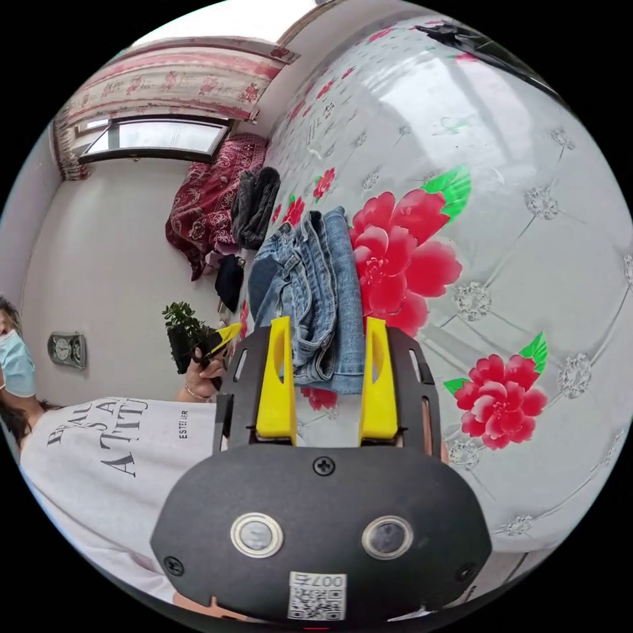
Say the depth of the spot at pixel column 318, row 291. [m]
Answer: 0.308 m.
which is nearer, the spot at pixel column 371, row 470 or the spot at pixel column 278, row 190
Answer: The spot at pixel column 371, row 470.
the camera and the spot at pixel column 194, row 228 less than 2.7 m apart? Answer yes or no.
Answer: Yes.
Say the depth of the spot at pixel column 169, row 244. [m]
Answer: 1.484 m.
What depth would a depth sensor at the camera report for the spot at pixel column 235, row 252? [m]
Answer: 1.399 m.
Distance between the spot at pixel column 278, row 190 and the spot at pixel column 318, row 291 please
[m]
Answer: 0.798 m.
